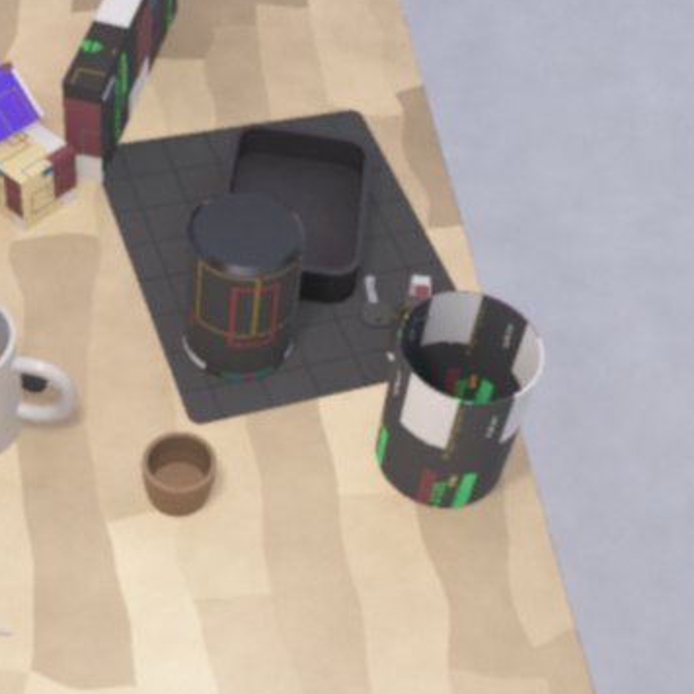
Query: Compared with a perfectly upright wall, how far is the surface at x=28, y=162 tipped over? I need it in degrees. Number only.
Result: 89
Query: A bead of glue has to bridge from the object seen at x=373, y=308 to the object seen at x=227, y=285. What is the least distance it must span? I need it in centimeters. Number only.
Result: 5
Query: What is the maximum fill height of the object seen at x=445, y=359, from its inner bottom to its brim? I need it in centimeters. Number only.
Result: 11
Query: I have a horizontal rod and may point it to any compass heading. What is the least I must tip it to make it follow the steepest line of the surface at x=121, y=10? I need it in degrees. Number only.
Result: 1
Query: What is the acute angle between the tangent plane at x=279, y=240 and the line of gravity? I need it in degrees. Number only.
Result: 90
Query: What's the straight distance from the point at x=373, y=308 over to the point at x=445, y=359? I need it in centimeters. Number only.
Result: 10
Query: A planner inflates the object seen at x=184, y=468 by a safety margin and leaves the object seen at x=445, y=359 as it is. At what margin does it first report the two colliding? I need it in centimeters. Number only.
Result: 11
